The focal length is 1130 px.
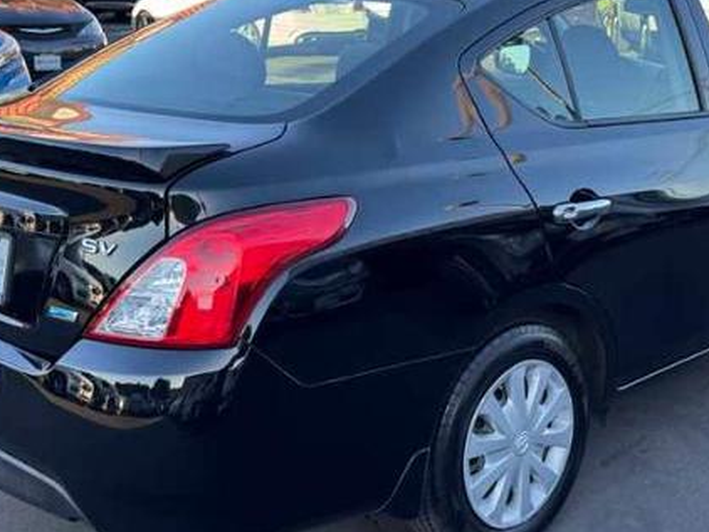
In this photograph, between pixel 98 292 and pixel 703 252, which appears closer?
pixel 98 292

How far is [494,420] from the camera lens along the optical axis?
9.97 ft

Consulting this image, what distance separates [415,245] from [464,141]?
371 mm

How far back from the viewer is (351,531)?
3406 mm

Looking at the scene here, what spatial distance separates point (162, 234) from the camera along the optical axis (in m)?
2.52

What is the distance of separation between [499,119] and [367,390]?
0.86 meters

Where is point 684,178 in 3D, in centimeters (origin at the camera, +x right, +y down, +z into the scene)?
(104, -27, 347)

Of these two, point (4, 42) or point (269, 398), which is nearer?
point (269, 398)

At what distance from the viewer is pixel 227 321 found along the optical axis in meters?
2.48

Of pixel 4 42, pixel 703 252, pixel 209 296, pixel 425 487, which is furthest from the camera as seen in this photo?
pixel 4 42

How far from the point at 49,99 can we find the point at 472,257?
1.43 m

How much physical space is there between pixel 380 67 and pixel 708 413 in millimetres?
2024

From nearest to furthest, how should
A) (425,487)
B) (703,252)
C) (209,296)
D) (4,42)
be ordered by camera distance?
(209,296), (425,487), (703,252), (4,42)

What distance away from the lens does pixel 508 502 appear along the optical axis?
3.15 m

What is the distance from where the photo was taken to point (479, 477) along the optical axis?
3.05 m

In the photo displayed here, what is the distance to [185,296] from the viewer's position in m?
2.48

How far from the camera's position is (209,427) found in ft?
8.17

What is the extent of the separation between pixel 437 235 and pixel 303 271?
1.33 ft

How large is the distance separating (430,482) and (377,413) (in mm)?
306

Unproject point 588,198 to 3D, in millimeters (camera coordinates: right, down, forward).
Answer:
(666, -191, 3161)

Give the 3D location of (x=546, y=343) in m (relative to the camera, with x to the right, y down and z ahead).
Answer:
(0.53, 0.21, 3.10)

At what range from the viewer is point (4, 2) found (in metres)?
11.1
